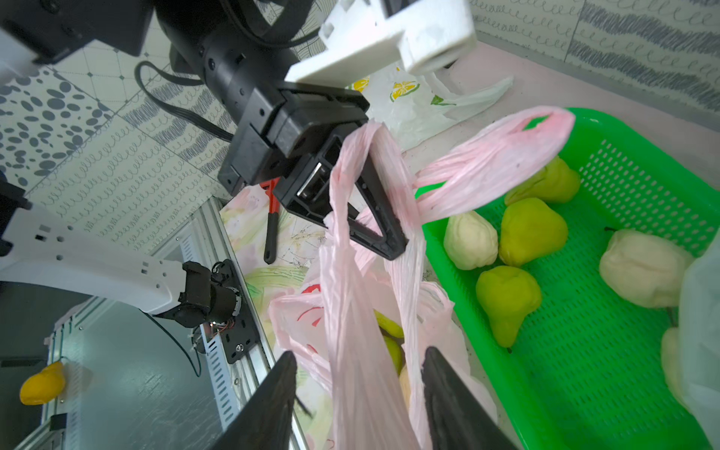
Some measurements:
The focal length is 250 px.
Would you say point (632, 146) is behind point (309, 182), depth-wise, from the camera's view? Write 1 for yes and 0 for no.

1

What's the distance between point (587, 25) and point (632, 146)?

Best guess: 25.6 cm.

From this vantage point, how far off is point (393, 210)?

About 15.8 cm.

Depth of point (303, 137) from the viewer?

I'd say 12.3 cm.

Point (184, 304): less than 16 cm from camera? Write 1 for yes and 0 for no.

0

